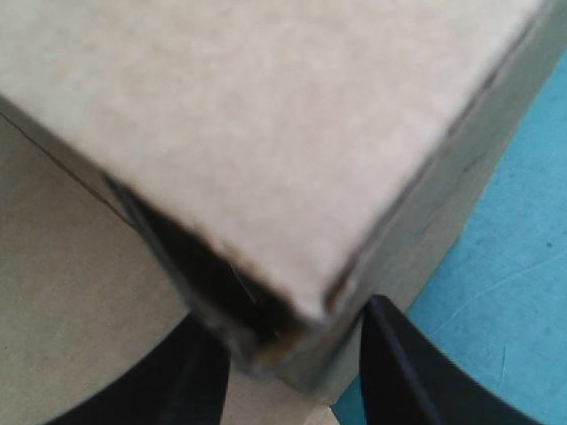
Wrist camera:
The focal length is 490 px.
pixel (515, 361) z-depth (inches):
8.3
real distance pixel (65, 224) to pixel (515, 361) (inches):
8.8
distance between pixel (61, 181) and pixel (22, 394) (inches):
4.2
closest between pixel (204, 398) and pixel (22, 394):
pixel (204, 398)
pixel (478, 424) camera depth (inches):
2.7
pixel (512, 283) camera depth (inches):
8.7
pixel (204, 398)–pixel (512, 283) distance (inches):
6.8
